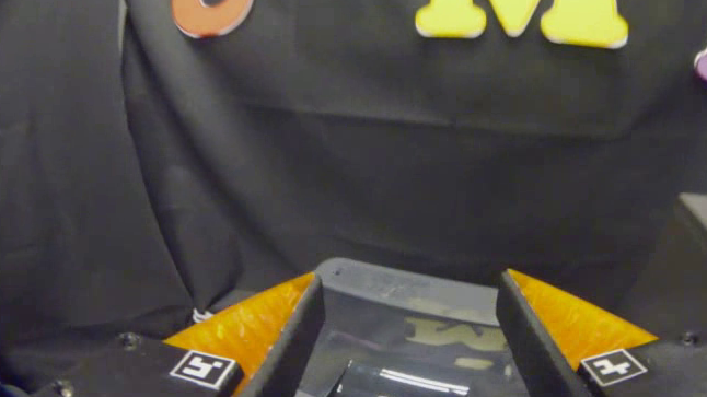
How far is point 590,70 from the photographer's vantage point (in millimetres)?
451

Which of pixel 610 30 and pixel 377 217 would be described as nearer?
pixel 610 30

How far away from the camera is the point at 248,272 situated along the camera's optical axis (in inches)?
43.07

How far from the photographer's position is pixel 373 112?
64.2 centimetres

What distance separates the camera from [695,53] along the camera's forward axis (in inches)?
13.36

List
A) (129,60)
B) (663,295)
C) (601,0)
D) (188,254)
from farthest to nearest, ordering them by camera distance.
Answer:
(188,254), (129,60), (601,0), (663,295)

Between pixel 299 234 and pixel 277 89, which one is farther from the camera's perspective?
pixel 299 234

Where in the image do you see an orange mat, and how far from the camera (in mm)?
[248,327], 112 mm

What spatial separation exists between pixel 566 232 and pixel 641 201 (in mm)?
174

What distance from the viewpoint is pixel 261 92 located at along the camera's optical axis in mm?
723

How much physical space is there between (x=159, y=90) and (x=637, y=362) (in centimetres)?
105.5

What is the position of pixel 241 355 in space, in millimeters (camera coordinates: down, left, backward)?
(56, 36, -93)

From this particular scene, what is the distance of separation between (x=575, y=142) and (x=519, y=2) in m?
0.299

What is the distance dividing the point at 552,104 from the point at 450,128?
0.190 m

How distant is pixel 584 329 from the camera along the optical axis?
0.091 metres

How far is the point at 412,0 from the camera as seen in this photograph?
0.508 metres

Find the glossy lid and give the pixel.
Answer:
(415, 359)

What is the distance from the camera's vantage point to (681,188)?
47.1 cm

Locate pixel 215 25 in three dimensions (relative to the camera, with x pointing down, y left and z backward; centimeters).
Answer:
(-43.6, 34.5, -68.3)
